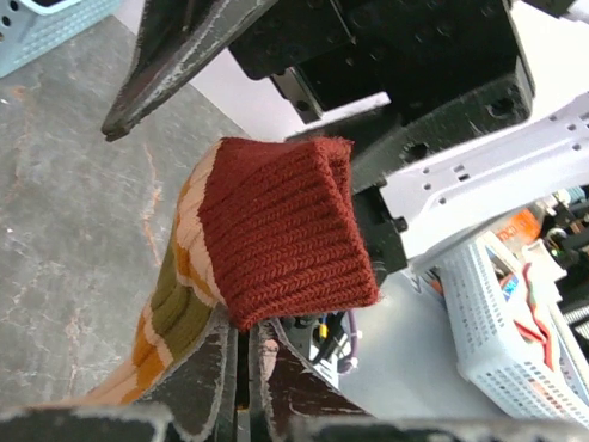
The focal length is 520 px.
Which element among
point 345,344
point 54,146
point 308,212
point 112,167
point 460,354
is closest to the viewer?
point 308,212

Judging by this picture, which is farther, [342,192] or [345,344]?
[345,344]

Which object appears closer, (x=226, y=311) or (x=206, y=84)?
(x=226, y=311)

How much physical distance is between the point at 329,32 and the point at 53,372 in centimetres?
25.5

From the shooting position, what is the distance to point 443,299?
884 mm

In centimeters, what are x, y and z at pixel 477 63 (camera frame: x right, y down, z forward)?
(6.5, -5.6, 19.5)

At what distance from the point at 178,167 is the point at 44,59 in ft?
0.542

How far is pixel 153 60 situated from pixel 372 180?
9.0 cm

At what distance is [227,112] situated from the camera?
2.363ft

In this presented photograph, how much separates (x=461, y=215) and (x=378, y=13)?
0.283 meters

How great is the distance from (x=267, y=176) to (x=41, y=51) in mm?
436

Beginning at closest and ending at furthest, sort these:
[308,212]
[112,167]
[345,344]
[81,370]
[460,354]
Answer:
1. [308,212]
2. [81,370]
3. [112,167]
4. [345,344]
5. [460,354]

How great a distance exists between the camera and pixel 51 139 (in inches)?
16.84

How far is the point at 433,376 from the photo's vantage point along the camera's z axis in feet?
2.257

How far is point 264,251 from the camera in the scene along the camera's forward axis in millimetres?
123

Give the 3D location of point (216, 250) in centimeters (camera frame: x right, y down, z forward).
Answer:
(-2.0, 0.7, 12.9)

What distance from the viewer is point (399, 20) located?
19.1 centimetres

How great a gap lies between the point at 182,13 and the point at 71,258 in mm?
247

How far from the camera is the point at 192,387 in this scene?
0.274 ft

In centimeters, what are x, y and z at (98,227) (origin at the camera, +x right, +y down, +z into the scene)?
(-15.9, 0.5, 40.7)

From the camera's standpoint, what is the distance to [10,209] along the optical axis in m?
0.353

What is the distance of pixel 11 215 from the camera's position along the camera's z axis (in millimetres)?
352

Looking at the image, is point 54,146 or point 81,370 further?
point 54,146
